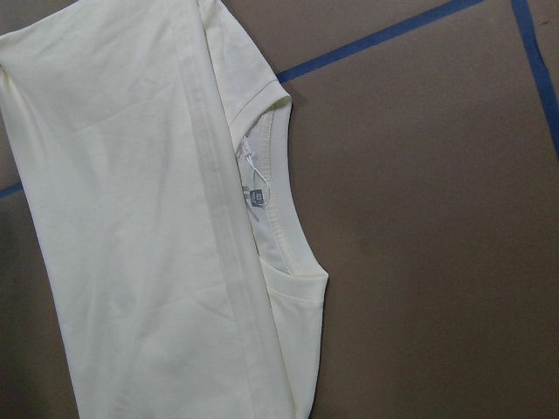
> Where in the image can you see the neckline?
(x=278, y=223)
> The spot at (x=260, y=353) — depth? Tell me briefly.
From the viewpoint of this photo, the spot at (x=260, y=353) is 37.6 centimetres away.
